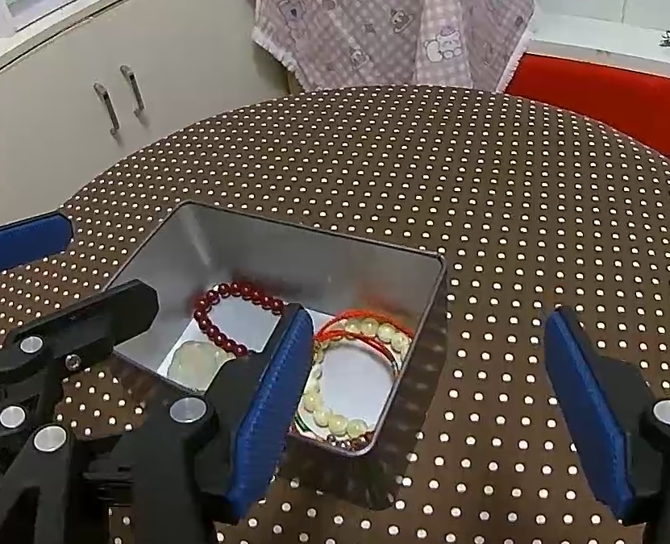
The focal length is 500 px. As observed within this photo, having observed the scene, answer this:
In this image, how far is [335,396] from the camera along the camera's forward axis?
9.24 inches

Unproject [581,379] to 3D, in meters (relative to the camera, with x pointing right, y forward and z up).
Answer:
(0.045, 0.085, -0.022)

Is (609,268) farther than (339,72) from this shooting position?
No

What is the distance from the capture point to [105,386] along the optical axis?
0.842ft

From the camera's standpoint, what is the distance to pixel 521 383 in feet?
0.731

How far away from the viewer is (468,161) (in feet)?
1.133

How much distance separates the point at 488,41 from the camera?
1.063m

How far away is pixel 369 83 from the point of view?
103.7cm

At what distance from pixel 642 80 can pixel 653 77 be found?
3.9 centimetres

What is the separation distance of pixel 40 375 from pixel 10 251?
0.312 ft

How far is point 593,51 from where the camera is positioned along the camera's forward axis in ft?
3.688

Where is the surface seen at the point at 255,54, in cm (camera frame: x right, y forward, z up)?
(-20.2, 109.4, 50.3)

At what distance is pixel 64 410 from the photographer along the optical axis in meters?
0.248

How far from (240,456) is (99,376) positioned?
22.4 cm

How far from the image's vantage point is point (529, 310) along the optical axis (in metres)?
0.251

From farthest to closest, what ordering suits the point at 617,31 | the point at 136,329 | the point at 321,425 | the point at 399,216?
1. the point at 617,31
2. the point at 399,216
3. the point at 321,425
4. the point at 136,329

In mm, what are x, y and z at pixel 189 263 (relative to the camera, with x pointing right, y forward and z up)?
(-80, 268, 3)

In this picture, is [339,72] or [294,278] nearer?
[294,278]

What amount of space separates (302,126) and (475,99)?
152 millimetres

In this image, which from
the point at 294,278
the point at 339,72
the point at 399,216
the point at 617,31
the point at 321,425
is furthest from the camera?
the point at 617,31

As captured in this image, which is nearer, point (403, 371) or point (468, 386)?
point (403, 371)

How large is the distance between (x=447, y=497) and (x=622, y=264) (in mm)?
169

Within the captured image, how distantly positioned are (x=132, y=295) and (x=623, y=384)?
0.135 metres
